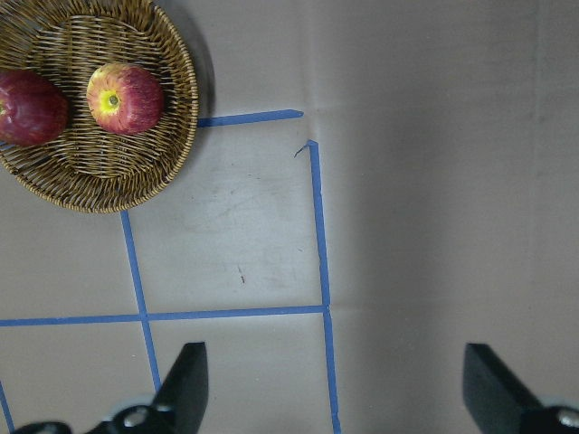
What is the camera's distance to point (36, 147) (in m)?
0.487

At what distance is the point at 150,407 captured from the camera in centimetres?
10.5

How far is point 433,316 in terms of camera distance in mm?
518

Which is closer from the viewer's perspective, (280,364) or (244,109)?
(244,109)

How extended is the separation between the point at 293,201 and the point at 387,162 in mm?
116

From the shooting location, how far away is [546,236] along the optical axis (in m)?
0.479

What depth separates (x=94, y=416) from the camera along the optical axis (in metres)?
0.604

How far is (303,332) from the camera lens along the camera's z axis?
53.9cm

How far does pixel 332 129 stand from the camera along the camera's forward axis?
467 mm

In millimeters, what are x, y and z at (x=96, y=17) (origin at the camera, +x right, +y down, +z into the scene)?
(-216, -214, 452)

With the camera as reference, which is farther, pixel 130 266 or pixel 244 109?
pixel 130 266

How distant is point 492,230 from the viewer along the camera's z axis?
482 millimetres

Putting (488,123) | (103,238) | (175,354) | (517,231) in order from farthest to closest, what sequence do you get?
(175,354) > (103,238) > (517,231) > (488,123)

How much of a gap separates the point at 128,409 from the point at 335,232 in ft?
1.333

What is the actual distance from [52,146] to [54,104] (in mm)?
65

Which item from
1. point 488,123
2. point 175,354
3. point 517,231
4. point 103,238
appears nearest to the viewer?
point 488,123

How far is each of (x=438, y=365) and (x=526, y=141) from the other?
0.291 m

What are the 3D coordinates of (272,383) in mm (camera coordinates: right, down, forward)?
(-33, 224, 564)

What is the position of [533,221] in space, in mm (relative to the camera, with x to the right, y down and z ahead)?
(266, 5, 476)

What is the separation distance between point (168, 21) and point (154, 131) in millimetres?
121

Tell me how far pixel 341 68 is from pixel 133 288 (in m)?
0.372

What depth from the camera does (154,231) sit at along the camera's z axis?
0.518 meters
